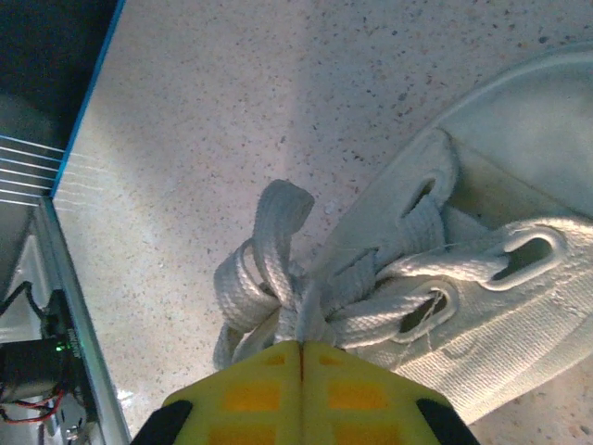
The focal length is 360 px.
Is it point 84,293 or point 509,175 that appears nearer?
point 509,175

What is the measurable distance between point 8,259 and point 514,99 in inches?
31.44

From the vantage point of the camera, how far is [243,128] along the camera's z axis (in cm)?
27.5

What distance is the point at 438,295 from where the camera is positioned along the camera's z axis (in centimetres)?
10.7

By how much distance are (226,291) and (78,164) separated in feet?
1.661

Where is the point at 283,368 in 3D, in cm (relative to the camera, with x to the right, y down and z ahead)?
(-0.3, 3.0, 7.6)

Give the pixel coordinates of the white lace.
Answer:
(306, 311)

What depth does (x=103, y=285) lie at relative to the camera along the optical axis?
406 mm

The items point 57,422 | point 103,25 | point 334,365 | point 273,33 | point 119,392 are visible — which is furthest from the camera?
point 103,25

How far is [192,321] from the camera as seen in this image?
28.7 cm

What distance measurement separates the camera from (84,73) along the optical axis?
0.548m

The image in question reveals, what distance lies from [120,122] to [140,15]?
13.5 centimetres

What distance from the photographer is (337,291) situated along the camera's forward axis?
0.380ft

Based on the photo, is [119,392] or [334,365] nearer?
[334,365]

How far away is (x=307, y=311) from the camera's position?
10.2 centimetres

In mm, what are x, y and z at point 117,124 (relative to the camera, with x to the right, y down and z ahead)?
(-220, -124, 439)

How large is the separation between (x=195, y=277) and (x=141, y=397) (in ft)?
0.428

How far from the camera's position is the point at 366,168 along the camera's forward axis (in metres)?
0.200
